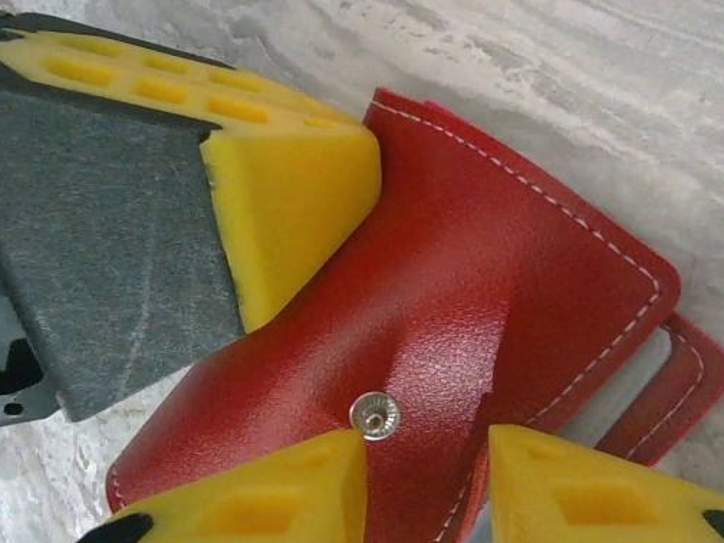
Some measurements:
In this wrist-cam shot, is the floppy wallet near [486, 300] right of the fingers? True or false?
True.
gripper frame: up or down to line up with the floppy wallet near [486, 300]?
Up.
